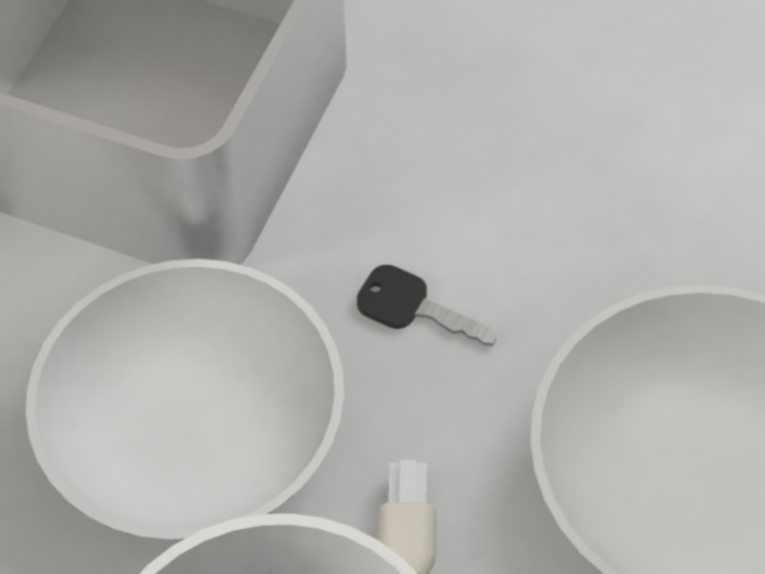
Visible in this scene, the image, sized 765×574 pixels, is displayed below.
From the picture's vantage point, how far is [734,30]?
2.066 ft

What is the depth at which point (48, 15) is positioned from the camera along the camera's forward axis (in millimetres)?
625

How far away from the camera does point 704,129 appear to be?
0.605 metres

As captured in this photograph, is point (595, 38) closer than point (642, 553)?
No

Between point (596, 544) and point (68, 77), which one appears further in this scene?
point (68, 77)

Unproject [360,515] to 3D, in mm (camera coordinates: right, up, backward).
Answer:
(-7, -72, -525)

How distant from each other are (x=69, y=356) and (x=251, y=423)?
6.3 centimetres

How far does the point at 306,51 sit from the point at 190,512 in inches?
6.33

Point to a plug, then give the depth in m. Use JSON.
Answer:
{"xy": [408, 517], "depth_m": 0.510}

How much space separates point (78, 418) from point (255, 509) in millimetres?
73

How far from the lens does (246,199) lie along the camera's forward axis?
554 mm

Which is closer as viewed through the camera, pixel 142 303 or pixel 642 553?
pixel 642 553

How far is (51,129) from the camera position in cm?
52.9

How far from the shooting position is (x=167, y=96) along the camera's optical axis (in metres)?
0.612

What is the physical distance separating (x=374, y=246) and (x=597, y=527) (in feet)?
0.430

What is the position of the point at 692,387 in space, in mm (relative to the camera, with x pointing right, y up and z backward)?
(101, -33, -543)

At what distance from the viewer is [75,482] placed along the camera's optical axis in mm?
515

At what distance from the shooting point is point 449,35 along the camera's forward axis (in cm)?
63.0
